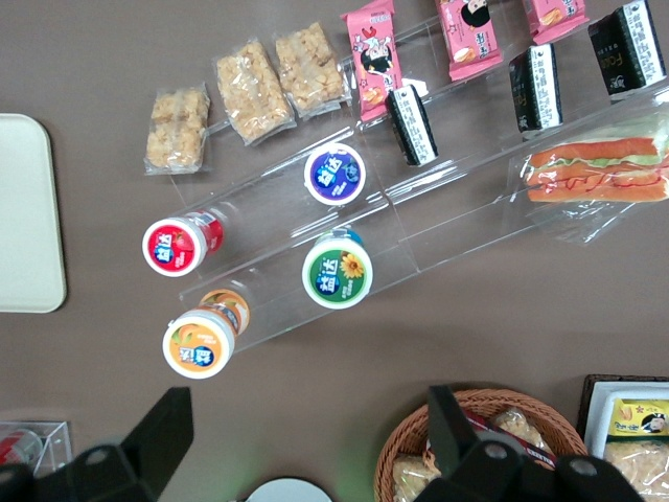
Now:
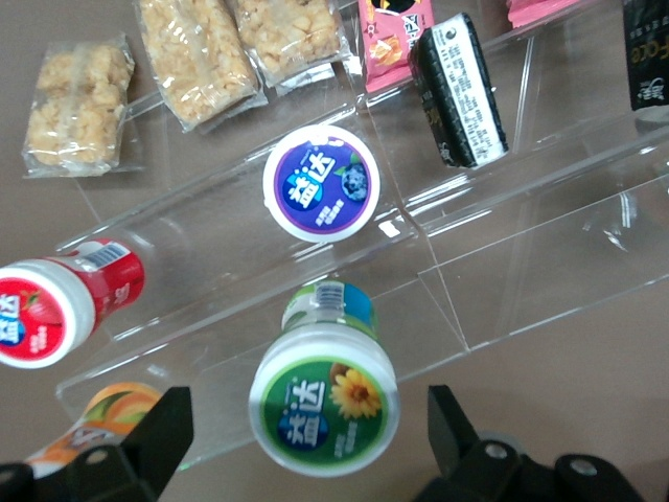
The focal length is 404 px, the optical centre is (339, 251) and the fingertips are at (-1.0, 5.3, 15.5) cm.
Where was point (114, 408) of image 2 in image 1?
[219, 298]
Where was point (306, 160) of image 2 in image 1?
[327, 161]
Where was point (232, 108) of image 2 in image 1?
[274, 129]
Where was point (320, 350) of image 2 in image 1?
[335, 245]
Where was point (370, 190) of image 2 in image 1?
[360, 177]
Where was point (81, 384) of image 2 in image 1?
[193, 291]
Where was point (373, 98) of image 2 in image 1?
[365, 125]
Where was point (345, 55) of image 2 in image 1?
[348, 98]
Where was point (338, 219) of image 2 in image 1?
[343, 192]
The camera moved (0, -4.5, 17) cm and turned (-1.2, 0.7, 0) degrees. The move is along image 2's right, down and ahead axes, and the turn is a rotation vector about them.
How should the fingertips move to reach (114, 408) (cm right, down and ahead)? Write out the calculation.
Same point in image 1: (219, 298)
Lens distortion: small
With the camera's turn undone = (219, 298) rotated by (1.2, -0.7, 0) degrees = (214, 290)
Disparity in y = 290 - 408 = -118 px
Pixels from centre = 290 - 251 = 39 px
Depth = (focal length * move down - pixels from centre * move ahead) / disparity = (404 * (-4.5) - 39 * 17) / (-118) = (-1818 - 663) / (-118) = -2481 / (-118) = 21.0 cm
Right of the camera ≈ -11.8 cm
Down from the camera ≈ 8.3 cm
From the fingertips = (right, down, depth) - fingertips = (-11.8, 8.3, 21.0) - (-1.0, 5.3, 15.5) = (-10.8, 3.0, 5.5) cm
Between the fingers? no
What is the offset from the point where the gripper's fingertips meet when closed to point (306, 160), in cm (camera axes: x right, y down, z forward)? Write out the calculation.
Same point in image 1: (327, 161)
Lens distortion: small
With the camera's turn undone = (327, 161) rotated by (1.2, -0.7, 0) degrees = (322, 152)
Disparity in x = 322 - 306 = 16 px
Pixels from centre = 322 - 339 = -17 px
Depth = (focal length * move right - pixels from centre * move ahead) / disparity = (404 * 0 - (-17) * 17) / 16 = (0 - (-289)) / 16 = 289 / 16 = 18.1 cm
Right of the camera = (x - centre x) * depth / focal length = (306 - 339) * 18.1 / 404 = -1.5 cm
Down from the camera = (y - centre y) * depth / focal length = (160 - 251) * 18.1 / 404 = -4.1 cm
From the fingertips = (right, down, depth) - fingertips = (-1.5, -4.1, 18.1) - (-1.0, 5.3, 15.5) = (-0.5, -9.4, 2.6) cm
Between the fingers? no
